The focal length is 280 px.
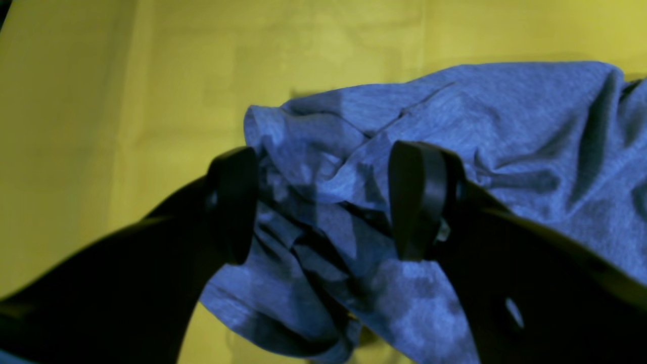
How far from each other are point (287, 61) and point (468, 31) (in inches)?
5.74

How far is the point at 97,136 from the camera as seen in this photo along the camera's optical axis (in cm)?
23.3

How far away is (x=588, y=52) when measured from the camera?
0.20 meters

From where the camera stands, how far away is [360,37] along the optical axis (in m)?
0.22

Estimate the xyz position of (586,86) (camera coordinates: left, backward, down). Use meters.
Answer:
(-0.182, -0.191, -0.069)

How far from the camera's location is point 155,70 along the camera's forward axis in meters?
0.24

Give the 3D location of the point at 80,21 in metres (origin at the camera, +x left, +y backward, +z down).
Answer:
(0.231, -0.250, -0.152)

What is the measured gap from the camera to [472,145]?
19.5 cm

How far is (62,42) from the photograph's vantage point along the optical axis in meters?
0.25

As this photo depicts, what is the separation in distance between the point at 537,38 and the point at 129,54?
33.8 centimetres

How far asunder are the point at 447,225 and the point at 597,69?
0.685 feet

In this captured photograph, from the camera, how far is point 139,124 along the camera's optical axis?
231mm

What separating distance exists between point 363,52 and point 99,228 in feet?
0.85

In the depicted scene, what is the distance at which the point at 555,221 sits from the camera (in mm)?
188

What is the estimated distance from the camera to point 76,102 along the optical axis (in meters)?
0.24

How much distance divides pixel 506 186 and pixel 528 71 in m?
0.09

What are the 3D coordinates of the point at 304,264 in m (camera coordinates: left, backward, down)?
(0.018, -0.192, 0.056)

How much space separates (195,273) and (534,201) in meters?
0.21
